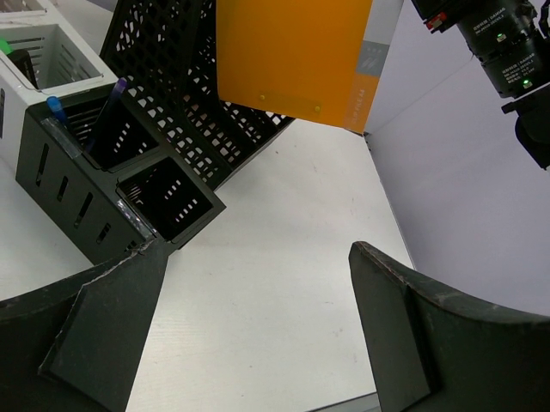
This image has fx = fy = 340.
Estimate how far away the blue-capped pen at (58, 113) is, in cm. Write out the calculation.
True size ≈ 2.8 cm
Opposite edges: (50, 96), (64, 124)
Size in pixels = √((64 − 50)² + (124 − 96)²) = 31 px
Depth = focal length × true size ÷ size in pixels = 340 × 2.8 ÷ 31 = 30.7 cm
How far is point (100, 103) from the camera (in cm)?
36.6
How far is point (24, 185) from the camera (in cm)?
38.6
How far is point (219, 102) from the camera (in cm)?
54.7
